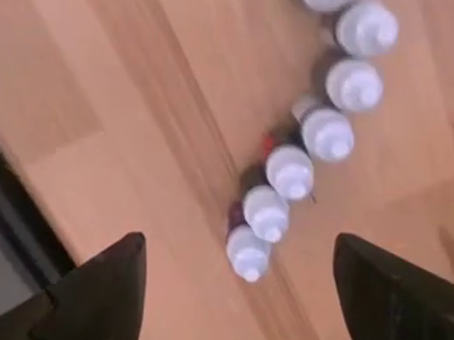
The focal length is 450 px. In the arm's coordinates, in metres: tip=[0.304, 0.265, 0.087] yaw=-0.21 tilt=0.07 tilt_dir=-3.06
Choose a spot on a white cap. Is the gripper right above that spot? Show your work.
White cap: pixel (289, 165)
Where the gripper would land: (245, 143)
Error right in the picture: about 0.015 m
Error up in the picture: about 0.002 m
Picture right, in the arm's axes = (cos(yaw), sin(yaw)) = (cos(-0.21), sin(-0.21)) = (0.978, -0.208)
Picture up, in the arm's axes = (-sin(yaw), cos(yaw)) = (0.208, 0.978)
Move = error right * picture right + error up * picture up = 0.015 * (0.978, -0.208) + 0.002 * (0.208, 0.978) = (0.015, -0.001) m
New position = tip + move = (0.304, 0.265) + (0.015, -0.001) = (0.319, 0.264) m
Length of the move = sqrt(0.015^2 + (-0.001)^2) = 0.015 m
Lined up (within 0.02 m)? 0.015 < 0.02, so yes
